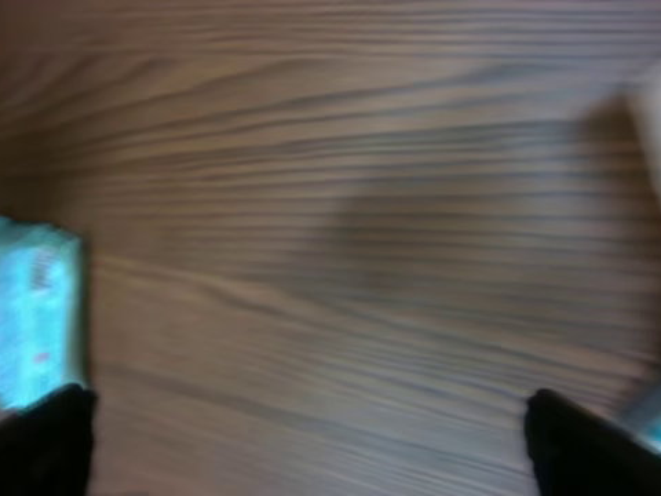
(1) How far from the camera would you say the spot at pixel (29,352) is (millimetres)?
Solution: roughly 280mm
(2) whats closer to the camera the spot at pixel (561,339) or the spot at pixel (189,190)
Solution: the spot at pixel (561,339)
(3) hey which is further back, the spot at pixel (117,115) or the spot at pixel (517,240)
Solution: the spot at pixel (117,115)
